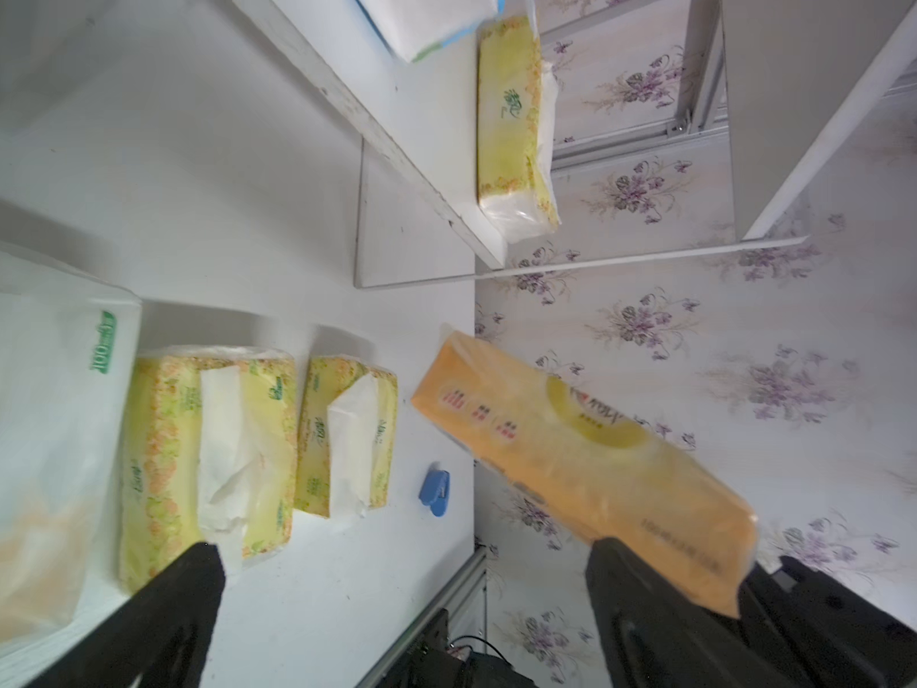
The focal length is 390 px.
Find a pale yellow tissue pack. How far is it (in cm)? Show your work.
Position in the image: (616, 483)
Edges: (564, 524), (628, 417)
Size in the image = √((628 - 564)² + (524 - 417)²) = 125 px
Actual size ≈ 4.3 cm
Depth = focal length · actual size / size in the image = 390 · 4.3 / 125 = 13.4 cm
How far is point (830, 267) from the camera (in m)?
0.60
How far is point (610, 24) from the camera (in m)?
0.50
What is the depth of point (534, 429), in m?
0.14
